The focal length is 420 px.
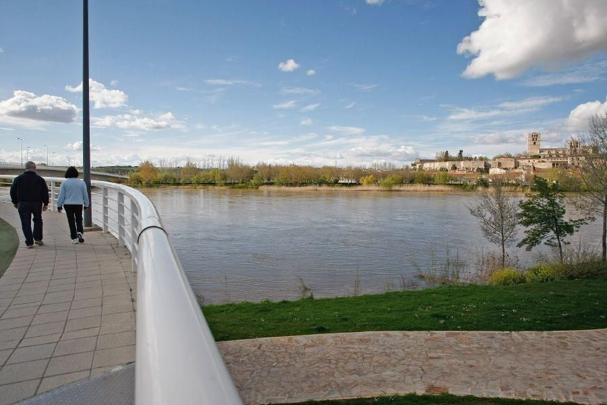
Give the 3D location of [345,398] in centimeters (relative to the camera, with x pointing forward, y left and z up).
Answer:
(430, -43, -199)

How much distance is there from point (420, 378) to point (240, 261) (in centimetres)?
1085

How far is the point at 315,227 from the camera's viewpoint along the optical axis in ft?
79.9

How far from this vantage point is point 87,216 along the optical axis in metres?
10.1

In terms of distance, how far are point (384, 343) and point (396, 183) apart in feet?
227

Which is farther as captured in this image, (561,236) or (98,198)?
(98,198)

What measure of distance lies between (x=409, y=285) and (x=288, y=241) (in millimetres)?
7920

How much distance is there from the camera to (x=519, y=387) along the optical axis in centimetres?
459

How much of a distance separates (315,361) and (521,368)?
2.43 metres

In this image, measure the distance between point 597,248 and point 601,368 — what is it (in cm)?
1548

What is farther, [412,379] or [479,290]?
[479,290]

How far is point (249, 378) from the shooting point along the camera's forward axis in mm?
4730

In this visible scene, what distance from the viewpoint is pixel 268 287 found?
11.7 meters

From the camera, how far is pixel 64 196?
8.16 m

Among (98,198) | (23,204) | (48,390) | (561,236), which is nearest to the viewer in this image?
(48,390)

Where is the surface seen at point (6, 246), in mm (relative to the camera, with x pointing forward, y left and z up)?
(7910, 5545, -812)

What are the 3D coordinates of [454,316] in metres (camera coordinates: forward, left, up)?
(7.26, -2.58, -1.95)

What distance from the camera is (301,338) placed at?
6004mm

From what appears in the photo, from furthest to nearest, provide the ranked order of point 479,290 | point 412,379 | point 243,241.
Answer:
point 243,241, point 479,290, point 412,379

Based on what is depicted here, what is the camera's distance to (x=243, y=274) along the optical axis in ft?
43.2

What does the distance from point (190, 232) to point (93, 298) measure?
56.5 ft

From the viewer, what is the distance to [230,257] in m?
15.7

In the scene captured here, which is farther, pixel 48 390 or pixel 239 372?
pixel 239 372
